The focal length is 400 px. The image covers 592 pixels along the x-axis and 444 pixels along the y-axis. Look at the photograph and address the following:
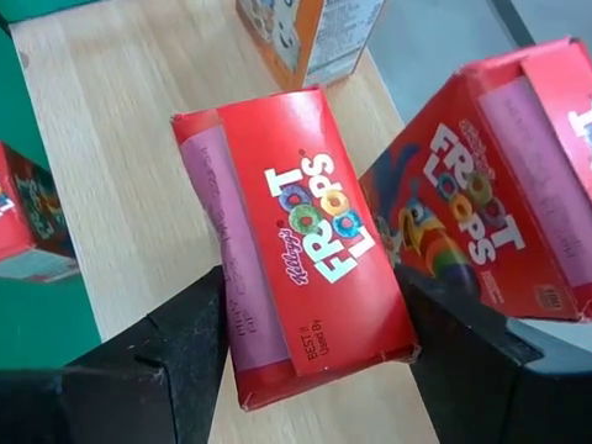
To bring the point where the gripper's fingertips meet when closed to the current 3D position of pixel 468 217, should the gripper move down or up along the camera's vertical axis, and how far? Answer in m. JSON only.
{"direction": "up", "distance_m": 0.020}

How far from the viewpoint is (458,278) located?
14.7 cm

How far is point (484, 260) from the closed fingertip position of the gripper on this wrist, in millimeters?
56

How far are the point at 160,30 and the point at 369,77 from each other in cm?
12.8

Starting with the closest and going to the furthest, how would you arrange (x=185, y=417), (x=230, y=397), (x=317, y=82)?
1. (x=185, y=417)
2. (x=230, y=397)
3. (x=317, y=82)

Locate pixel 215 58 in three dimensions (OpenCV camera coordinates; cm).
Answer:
(-4.8, -9.7, 23.6)

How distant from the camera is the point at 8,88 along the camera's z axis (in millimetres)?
367

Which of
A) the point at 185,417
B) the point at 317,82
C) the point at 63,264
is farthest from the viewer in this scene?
the point at 63,264

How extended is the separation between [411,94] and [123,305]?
1.35 meters

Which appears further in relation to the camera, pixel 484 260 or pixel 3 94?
pixel 3 94

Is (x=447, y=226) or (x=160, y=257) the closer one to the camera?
(x=447, y=226)

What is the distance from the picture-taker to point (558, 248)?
103 mm

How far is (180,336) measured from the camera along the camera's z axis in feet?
0.22

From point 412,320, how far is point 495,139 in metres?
0.05

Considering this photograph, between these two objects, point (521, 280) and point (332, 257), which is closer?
point (332, 257)

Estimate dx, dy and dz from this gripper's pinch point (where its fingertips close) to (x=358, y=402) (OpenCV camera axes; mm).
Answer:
(24, 73, 95)

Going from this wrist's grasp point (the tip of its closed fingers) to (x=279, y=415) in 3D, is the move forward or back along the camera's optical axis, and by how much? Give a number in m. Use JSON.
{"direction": "forward", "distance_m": 0.089}

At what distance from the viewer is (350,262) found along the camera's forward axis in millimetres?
89

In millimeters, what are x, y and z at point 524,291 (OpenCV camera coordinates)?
(66, 20, 116)

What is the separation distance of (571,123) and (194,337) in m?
0.11

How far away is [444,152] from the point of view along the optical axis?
131 mm

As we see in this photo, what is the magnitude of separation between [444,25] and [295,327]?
1.63 m

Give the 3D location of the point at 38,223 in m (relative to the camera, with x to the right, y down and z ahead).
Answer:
(-0.164, 0.001, 0.250)

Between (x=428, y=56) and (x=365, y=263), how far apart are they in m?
1.51

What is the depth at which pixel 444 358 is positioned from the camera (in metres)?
0.08

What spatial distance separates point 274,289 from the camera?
8.5 cm

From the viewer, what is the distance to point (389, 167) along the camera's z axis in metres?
0.17
